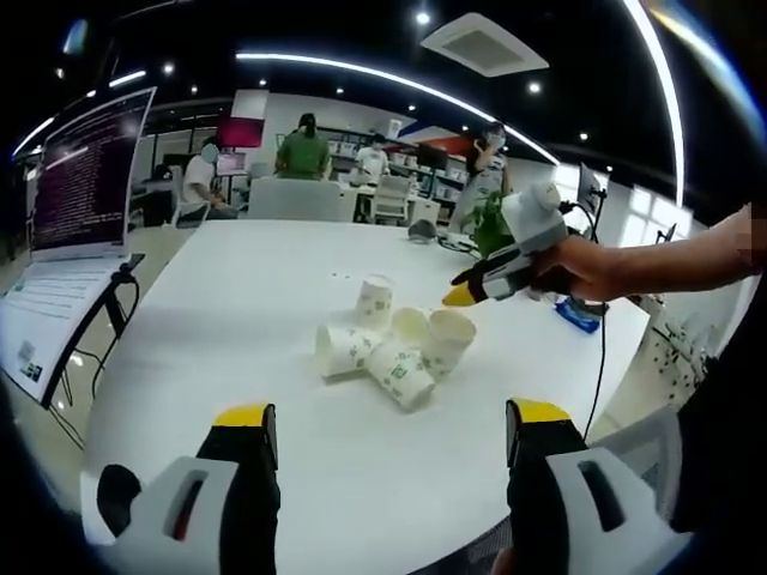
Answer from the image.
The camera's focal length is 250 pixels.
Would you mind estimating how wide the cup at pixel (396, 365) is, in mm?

65 mm

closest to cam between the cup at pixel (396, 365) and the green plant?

the cup

